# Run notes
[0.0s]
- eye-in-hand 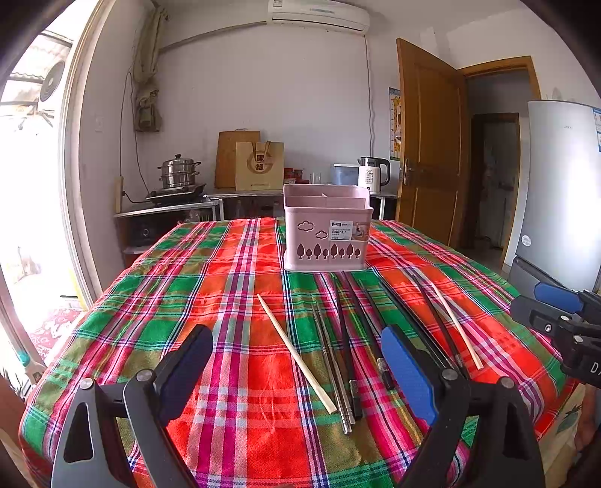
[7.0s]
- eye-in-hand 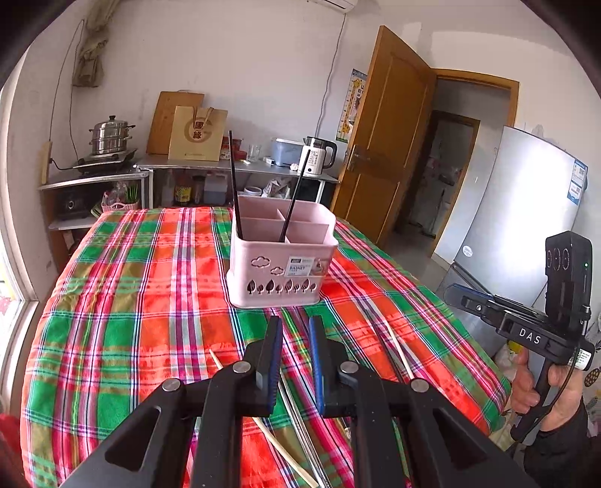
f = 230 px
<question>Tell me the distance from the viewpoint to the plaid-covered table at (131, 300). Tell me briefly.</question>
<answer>0.9 feet from the camera.</answer>
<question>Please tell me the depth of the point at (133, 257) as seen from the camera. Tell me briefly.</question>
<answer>That's 1.1 feet.</answer>
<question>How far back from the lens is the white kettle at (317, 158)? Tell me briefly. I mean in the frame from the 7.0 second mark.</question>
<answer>I'd estimate 4.2 feet.</answer>
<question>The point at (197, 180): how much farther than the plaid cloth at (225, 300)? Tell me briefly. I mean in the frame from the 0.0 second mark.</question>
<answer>The point at (197, 180) is farther by 4.2 feet.</answer>
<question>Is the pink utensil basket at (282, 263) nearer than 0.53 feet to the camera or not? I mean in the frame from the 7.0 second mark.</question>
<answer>no</answer>
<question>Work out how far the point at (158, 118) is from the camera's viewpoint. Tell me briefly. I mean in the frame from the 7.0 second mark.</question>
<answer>3.5 feet from the camera.</answer>
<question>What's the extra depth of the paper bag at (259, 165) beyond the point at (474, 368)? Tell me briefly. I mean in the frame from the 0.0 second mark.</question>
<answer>Depth difference is 3.9 feet.</answer>
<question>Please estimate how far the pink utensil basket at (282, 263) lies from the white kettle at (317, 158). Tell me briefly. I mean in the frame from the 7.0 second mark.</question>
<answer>I get 3.8 feet.</answer>
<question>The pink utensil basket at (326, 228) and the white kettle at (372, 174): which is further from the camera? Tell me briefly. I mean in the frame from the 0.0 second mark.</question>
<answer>The white kettle is further.</answer>
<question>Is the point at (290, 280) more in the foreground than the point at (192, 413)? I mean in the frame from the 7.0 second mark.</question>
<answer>no</answer>
